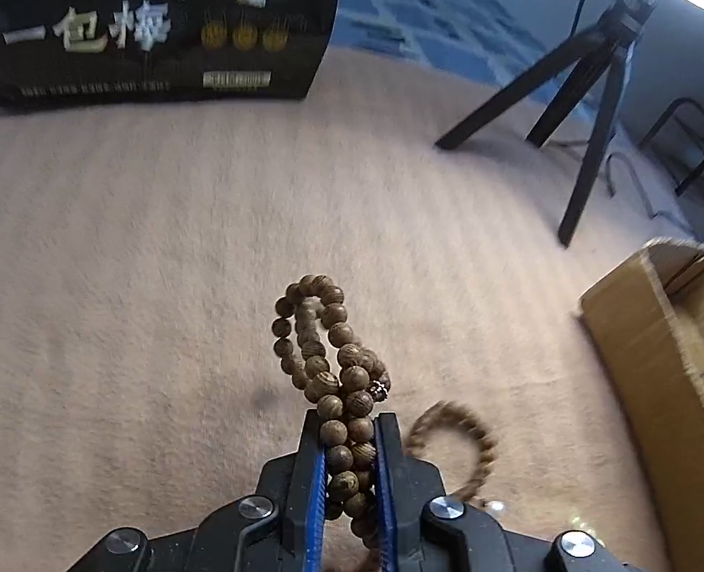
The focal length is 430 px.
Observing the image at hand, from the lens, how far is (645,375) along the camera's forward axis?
0.196 metres

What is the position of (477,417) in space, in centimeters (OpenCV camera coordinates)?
(5.9, 6.0, 18.6)

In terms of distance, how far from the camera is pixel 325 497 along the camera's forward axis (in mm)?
93

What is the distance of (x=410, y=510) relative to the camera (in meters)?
0.077

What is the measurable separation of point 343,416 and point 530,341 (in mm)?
159

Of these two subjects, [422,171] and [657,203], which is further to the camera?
[657,203]

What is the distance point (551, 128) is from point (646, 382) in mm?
258

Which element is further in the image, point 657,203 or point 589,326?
point 657,203

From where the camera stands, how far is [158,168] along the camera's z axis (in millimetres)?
218

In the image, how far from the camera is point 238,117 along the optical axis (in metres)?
0.264

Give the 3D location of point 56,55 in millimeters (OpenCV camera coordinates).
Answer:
(-184, -149, 193)

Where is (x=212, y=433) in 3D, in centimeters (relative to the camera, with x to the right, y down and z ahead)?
(-5.3, 5.5, 15.0)

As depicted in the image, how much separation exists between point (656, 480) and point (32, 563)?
307 mm

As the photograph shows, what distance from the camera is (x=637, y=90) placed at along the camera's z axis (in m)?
1.551

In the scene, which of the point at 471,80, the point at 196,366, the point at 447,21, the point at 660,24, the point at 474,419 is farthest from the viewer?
the point at 660,24

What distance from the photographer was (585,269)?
0.288 metres

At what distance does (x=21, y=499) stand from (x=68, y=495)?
2.1 cm

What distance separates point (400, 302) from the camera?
0.214 metres

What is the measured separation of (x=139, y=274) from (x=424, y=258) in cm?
14.9

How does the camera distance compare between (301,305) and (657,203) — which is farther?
(657,203)

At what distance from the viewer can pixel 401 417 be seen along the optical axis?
177mm

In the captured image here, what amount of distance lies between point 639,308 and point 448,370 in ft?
0.387

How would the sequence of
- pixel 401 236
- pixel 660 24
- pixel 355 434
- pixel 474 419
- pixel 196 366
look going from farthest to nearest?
pixel 660 24, pixel 401 236, pixel 474 419, pixel 196 366, pixel 355 434
